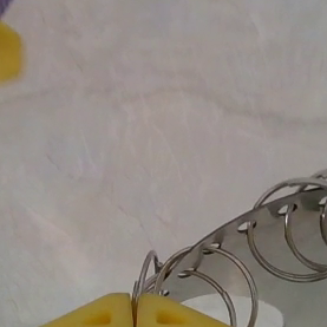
Depth of the surface at [322, 138] from the viewer? Round it.
33 cm
Can you estimate how far the surface at [198, 52] is from the surface at [8, 51]? Round it.
27 cm
Between the surface at [322, 53] and the surface at [100, 23], which is nearer the lens?
the surface at [322, 53]
Camera-to-surface at [8, 51] range? Round it.
16 cm
distance the surface at [322, 53] and the surface at [100, 23]
Round it.
24 cm
